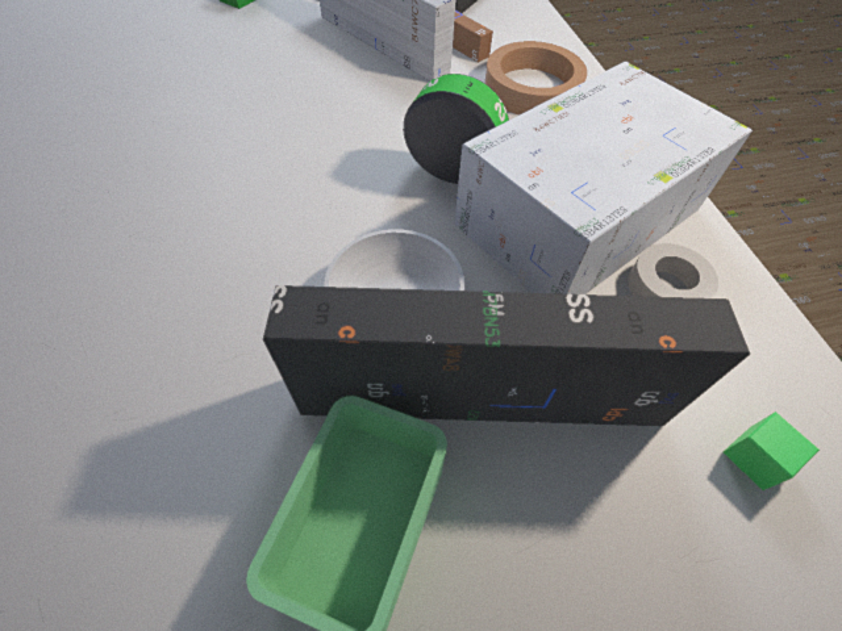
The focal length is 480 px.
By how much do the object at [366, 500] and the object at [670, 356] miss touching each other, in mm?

5

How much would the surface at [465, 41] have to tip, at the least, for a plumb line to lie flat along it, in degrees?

0

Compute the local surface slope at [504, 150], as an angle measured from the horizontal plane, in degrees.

0

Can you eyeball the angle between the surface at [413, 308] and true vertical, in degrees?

90

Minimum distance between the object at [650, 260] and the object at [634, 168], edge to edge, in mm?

5

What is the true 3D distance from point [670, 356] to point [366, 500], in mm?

179

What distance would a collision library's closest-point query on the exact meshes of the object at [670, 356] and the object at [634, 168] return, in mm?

50

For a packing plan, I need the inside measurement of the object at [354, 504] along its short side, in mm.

57

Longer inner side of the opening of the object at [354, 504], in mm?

95

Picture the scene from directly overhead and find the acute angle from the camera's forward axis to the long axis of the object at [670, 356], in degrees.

90

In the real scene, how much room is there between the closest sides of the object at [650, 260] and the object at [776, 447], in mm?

85

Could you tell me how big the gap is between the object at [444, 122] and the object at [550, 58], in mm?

92

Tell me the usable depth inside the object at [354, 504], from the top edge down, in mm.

39

